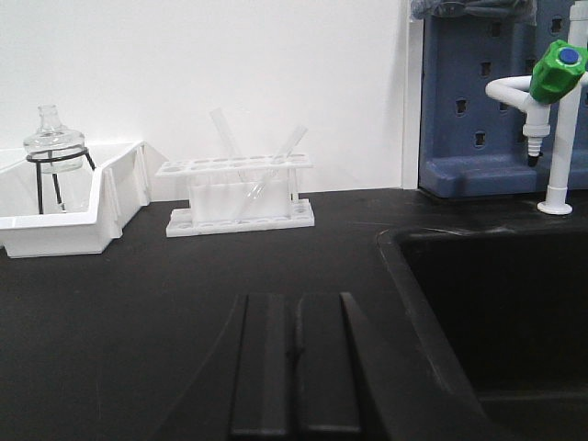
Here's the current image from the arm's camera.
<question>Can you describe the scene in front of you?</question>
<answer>I'm looking across a black lab-style worktop with a dark sink basin set into it on the right. Along the back are a white tray holding a clear glass vessel, a white rack with clear tubes leaning in it, and a blue panel beside a white tap with a green knob. My dark gripper fingers reach in from the bottom of the view.</answer>
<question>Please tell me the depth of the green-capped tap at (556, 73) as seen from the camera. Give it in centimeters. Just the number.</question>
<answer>43.4</answer>
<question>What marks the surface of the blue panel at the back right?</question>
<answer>Small dark slots or holes</answer>
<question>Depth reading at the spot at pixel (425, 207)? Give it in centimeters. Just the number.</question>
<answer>72.8</answer>
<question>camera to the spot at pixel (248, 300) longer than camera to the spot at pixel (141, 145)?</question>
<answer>No.</answer>
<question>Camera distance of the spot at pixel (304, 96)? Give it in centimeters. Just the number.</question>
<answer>78.0</answer>
